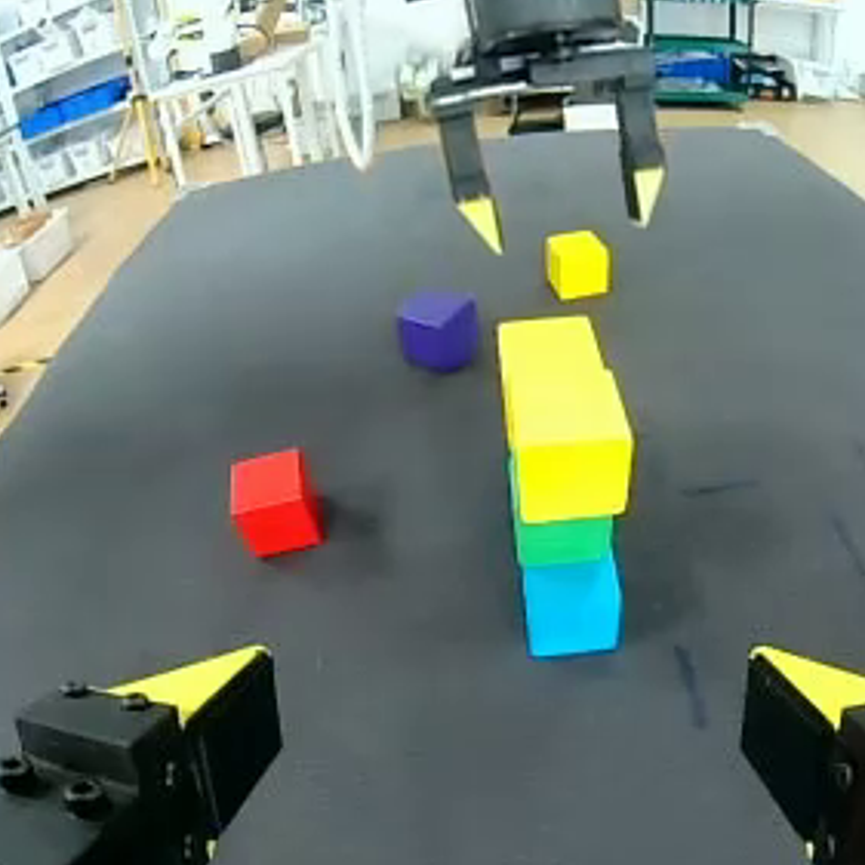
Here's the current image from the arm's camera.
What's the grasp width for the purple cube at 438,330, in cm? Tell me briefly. 4.2 cm wide.
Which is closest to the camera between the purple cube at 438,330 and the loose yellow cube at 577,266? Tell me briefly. Closer: the purple cube
